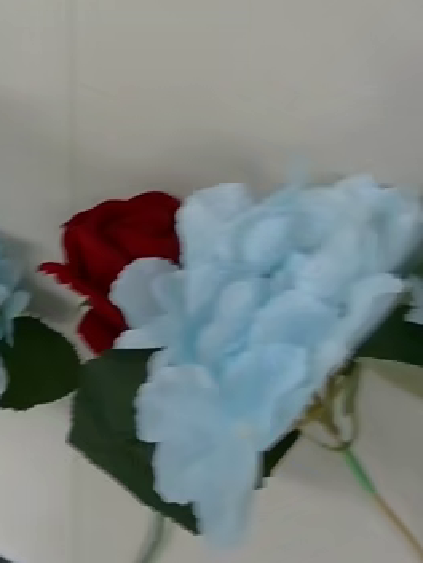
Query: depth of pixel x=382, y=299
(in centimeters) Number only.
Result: 20
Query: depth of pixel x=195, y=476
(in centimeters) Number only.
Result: 20
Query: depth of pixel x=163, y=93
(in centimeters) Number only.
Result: 29
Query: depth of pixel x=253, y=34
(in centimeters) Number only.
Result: 27
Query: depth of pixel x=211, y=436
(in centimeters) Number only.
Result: 20
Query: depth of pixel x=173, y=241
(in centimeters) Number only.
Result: 27
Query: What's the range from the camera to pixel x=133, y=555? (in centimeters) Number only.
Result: 45
